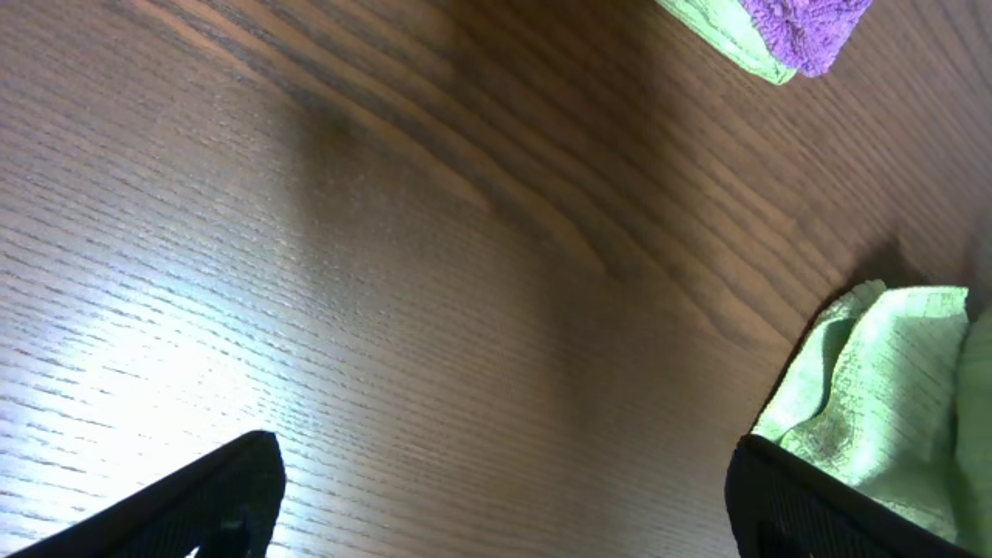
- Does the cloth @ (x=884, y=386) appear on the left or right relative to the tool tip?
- right
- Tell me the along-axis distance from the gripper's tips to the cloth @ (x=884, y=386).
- about 14.6 cm
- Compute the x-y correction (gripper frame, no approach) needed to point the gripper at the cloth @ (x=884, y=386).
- right by 20.9 cm and down by 9.9 cm
